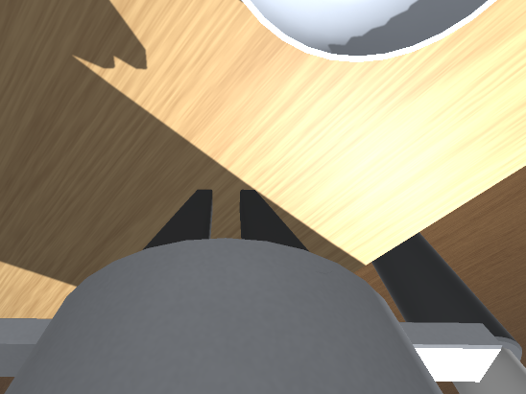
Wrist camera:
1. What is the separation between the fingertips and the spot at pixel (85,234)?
about 199 mm
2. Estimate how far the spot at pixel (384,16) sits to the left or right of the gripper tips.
90 mm to the right
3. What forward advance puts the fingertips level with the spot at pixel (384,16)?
about 76 mm
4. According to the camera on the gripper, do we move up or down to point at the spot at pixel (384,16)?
up
